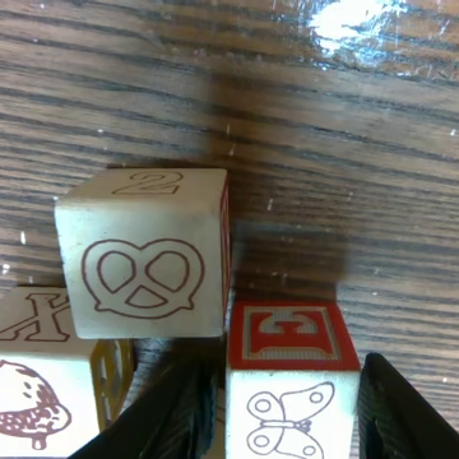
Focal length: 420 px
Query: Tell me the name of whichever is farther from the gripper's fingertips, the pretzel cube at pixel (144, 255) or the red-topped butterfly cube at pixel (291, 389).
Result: the pretzel cube
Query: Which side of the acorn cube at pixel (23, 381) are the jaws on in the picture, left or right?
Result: right
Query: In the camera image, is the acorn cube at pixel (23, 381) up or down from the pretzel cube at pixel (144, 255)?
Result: down
